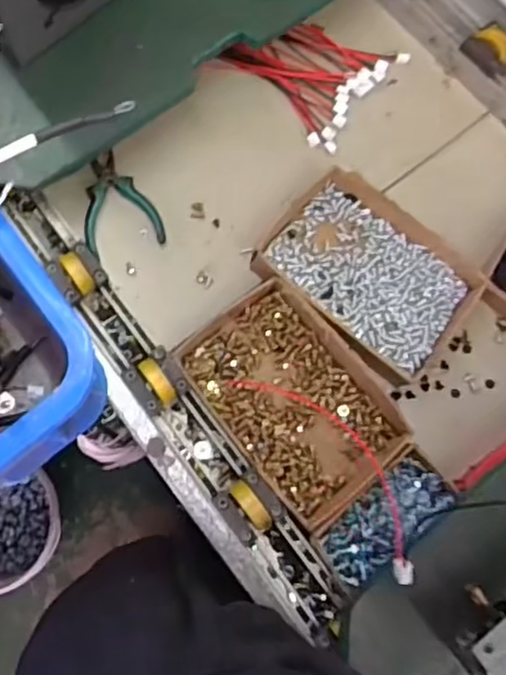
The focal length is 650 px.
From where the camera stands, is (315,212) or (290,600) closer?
(290,600)

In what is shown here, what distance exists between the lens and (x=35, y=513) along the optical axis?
1237 millimetres

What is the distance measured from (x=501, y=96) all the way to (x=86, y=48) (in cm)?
51.1

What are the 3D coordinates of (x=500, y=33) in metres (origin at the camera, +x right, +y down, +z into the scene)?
(0.293, -0.368, 0.794)

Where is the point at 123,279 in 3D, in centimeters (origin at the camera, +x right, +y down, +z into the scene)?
(-14.8, -6.7, 71.5)

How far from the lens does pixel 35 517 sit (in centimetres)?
123.5

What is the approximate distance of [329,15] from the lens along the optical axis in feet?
2.681

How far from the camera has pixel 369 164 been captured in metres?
0.783

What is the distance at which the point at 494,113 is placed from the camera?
0.836 m

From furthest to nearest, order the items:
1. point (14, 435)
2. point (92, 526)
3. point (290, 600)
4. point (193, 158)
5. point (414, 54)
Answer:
point (92, 526) → point (414, 54) → point (193, 158) → point (290, 600) → point (14, 435)

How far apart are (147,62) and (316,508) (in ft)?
1.671

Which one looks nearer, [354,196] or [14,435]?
[14,435]

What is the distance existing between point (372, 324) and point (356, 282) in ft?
0.167

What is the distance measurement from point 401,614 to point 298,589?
0.340 ft

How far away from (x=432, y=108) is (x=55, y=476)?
3.229ft

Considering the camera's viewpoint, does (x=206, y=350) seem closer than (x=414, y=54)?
Yes

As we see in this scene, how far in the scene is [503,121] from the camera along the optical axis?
83.3cm

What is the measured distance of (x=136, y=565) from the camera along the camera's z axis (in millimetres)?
632

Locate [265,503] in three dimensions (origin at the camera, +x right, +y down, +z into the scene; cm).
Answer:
(0.7, 15.7, 65.7)

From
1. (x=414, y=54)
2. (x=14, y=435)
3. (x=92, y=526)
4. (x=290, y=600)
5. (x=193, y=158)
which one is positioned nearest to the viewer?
(x=14, y=435)

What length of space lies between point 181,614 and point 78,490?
91.3 cm

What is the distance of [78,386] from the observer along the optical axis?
42.5 cm

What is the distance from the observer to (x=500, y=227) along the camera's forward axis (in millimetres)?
767
